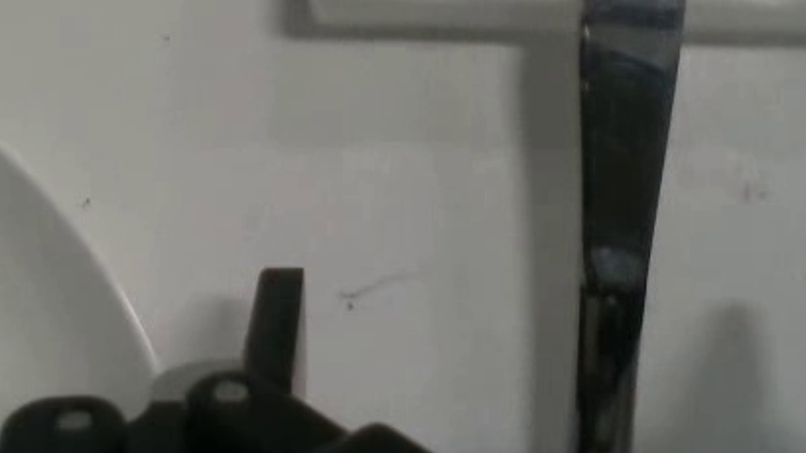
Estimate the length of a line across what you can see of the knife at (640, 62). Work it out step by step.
Physical span: about 1.7 cm
Opposite edges: (580, 58), (677, 66)
Span in the image = sqrt((677 - 580)^2 + (66 - 58)^2) = 97 px
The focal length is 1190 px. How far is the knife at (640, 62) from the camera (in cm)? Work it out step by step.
Depth = focal length * physical span / span in the image = 1190 * 1.7 / 97 = 20.9 cm
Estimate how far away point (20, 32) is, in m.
0.223
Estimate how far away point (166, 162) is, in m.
0.222
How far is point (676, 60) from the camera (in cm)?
21.6
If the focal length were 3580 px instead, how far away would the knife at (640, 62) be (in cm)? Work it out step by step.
Depth = focal length * physical span / span in the image = 3580 * 1.7 / 97 = 62.7 cm
